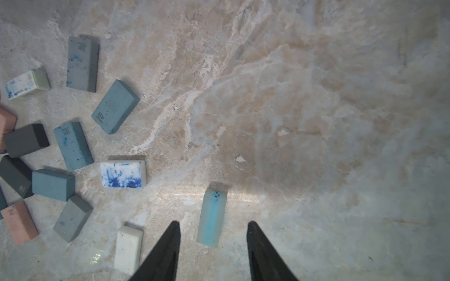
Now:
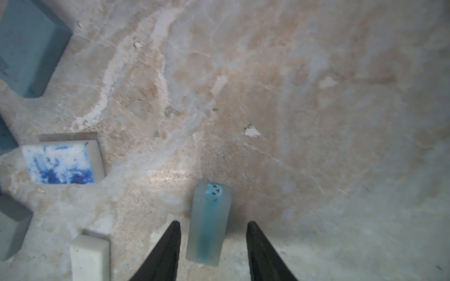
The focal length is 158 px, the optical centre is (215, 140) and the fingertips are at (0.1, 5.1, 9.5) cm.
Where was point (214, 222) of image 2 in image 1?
[216, 215]
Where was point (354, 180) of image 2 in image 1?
[305, 192]
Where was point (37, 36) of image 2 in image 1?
[123, 103]
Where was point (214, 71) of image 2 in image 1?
[218, 123]
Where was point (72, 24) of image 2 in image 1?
[140, 95]
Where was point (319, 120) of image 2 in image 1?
[279, 153]
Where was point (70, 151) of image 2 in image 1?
[130, 166]
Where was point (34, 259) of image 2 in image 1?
[86, 244]
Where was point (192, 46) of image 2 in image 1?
[206, 110]
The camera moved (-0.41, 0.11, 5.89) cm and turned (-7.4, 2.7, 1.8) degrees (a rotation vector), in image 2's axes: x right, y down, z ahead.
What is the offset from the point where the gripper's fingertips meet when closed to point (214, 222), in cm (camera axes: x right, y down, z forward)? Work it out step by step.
In image 1: (216, 215)
Lens distortion: small
Corrected for the turn = (216, 215) rotated by (7.4, -2.7, -1.8) degrees = (211, 191)
Parallax in y = 191 - 222 = -31 px
Pixels from centre = 191 - 140 = 51 px
Depth = (focal length × move down - pixels from centre × move ahead) / parallax = (158 × 0.11 - 51 × 5.89) / (-31) = (17.38 - 300.39) / (-31) = -283.01 / (-31) = 9.1 cm
Right of the camera ≈ 0.0 cm
Down from the camera ≈ 4.4 cm
Offset = (right, down, depth) - fingertips = (0.0, 4.4, 9.1) - (0.1, 5.1, 9.5) = (-0.1, -0.7, -0.4) cm
If I closed now, would that point be between the fingertips? yes
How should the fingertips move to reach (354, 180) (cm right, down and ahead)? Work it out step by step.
In image 1: (305, 192)
Lens distortion: small
Corrected for the turn = (305, 192) rotated by (7.4, -2.7, -1.8) degrees = (294, 167)
Parallax in x = 294 - 354 = -60 px
Pixels from centre = 294 - 215 = 79 px
Depth = (focal length × move right - pixels from centre × move ahead) / parallax = (158 × (-0.41) - 79 × 5.89) / (-60) = (-64.78 - 465.31) / (-60) = -530.09 / (-60) = 8.8 cm
Right of the camera ≈ 7.9 cm
Down from the camera ≈ 2.1 cm
Offset = (right, down, depth) - fingertips = (7.9, 2.1, 8.8) - (0.1, 5.1, 9.5) = (7.8, -3.0, -0.7) cm
If I closed now, would that point be between the fingertips? no
